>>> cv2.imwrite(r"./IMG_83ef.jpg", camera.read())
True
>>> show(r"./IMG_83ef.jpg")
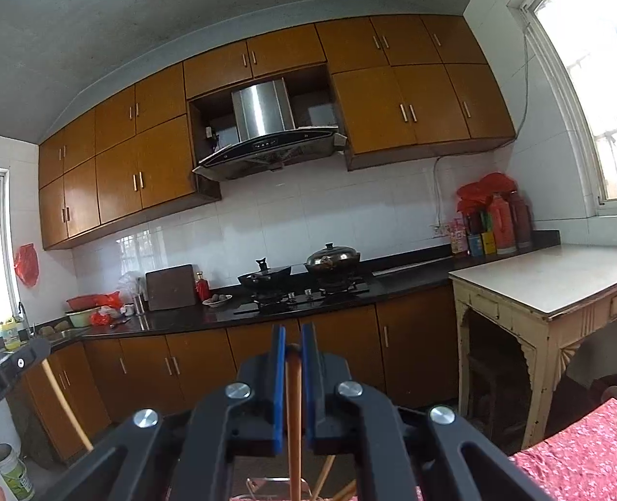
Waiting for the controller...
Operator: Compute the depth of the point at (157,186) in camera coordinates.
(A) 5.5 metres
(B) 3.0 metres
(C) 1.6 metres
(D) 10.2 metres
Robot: C
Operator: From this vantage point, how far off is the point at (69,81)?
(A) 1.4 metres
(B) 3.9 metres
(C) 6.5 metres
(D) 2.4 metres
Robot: A
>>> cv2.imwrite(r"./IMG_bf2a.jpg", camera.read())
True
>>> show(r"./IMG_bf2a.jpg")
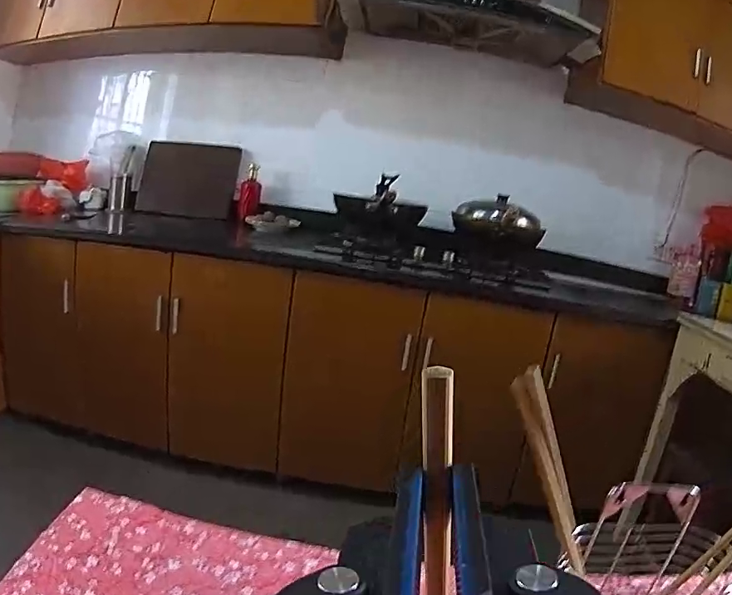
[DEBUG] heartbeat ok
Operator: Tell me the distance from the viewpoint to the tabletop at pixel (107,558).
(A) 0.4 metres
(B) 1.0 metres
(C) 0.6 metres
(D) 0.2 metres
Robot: A
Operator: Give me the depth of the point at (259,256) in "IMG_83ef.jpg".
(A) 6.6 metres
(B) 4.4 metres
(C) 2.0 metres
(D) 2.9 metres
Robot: C
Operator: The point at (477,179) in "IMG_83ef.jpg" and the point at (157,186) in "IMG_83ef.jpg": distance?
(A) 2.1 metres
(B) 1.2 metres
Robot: A
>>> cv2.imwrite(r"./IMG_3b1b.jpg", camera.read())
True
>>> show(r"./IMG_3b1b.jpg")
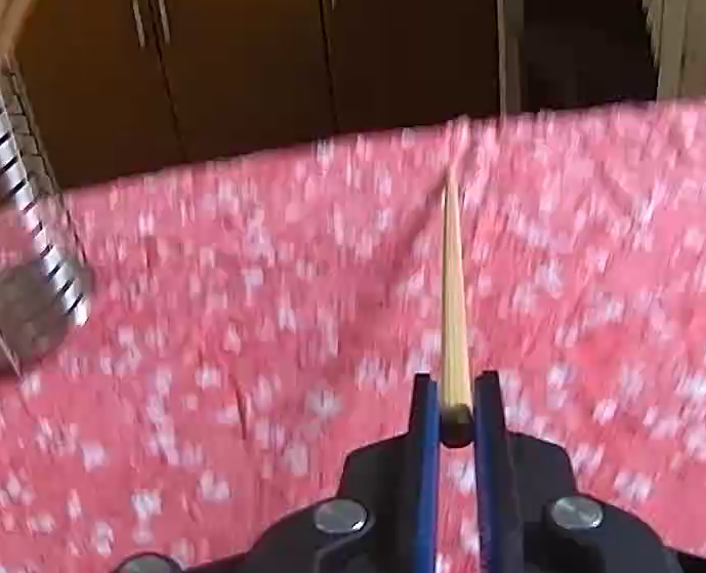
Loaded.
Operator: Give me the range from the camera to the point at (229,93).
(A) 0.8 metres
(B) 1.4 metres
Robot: B
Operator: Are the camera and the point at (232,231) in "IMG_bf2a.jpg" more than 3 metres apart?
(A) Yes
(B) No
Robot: B
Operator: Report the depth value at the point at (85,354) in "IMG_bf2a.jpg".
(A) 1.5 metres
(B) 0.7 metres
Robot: A
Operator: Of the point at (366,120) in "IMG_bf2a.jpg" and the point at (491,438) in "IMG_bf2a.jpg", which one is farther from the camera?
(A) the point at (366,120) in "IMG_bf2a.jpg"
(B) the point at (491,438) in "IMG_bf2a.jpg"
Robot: A
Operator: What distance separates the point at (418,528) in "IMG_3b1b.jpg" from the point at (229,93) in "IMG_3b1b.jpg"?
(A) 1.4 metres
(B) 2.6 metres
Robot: A
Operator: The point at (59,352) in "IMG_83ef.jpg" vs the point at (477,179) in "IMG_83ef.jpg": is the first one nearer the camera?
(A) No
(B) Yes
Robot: B
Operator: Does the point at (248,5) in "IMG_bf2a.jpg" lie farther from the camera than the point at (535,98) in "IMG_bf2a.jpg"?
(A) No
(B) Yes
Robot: A
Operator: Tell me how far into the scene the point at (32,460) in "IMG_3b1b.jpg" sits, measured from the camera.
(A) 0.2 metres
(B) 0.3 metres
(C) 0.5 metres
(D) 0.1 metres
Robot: A
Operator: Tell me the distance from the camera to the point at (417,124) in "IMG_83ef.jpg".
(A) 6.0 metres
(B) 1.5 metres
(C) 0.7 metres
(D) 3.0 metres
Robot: B
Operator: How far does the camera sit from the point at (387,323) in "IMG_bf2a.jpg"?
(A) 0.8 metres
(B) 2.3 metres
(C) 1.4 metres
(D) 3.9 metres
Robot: C
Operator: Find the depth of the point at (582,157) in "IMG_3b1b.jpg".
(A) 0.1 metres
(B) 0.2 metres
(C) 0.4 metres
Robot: C
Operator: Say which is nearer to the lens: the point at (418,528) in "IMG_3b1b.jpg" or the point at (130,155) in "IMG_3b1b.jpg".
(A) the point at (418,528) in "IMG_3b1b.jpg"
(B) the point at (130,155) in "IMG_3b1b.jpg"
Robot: A
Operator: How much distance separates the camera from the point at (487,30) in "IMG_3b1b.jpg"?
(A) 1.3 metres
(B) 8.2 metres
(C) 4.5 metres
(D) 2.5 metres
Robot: A
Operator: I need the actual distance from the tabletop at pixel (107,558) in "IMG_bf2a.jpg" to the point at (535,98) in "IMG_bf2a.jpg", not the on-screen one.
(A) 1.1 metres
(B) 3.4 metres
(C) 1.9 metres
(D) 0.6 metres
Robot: C
